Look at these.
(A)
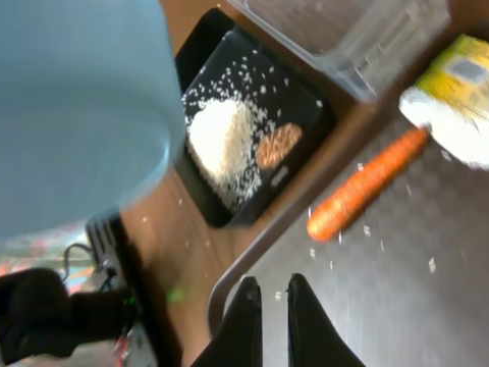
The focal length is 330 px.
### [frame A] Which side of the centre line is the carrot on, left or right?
Right

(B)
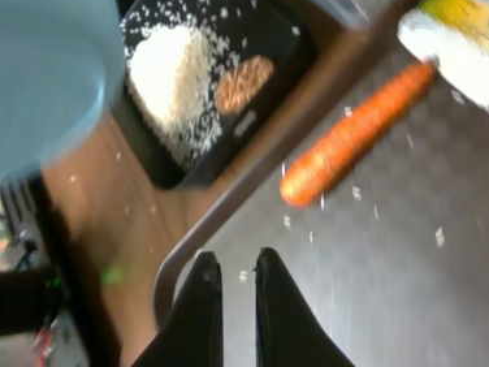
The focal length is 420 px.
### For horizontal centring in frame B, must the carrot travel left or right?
Left

